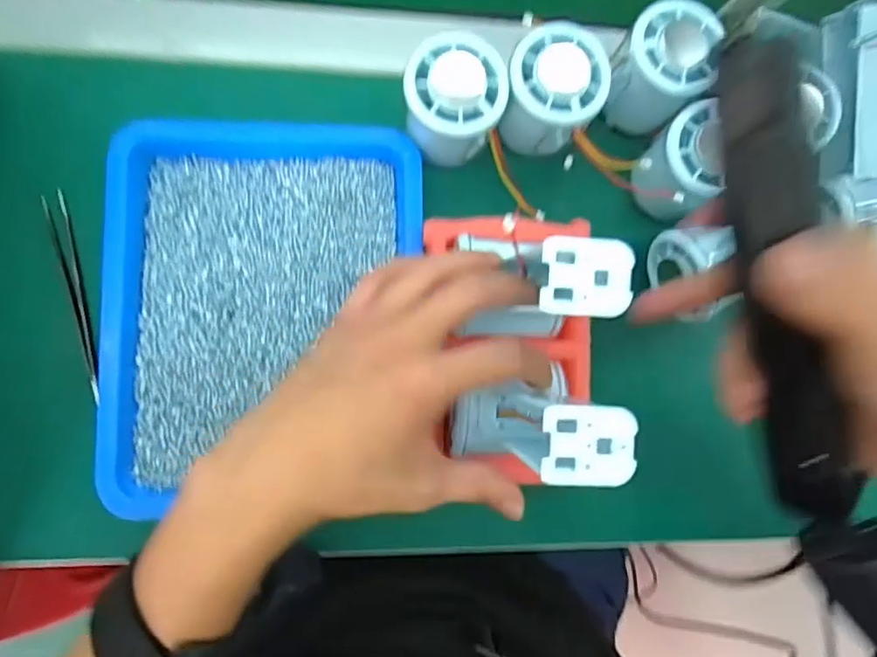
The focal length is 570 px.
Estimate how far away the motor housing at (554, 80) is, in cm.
34.4
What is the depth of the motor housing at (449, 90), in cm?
33.6
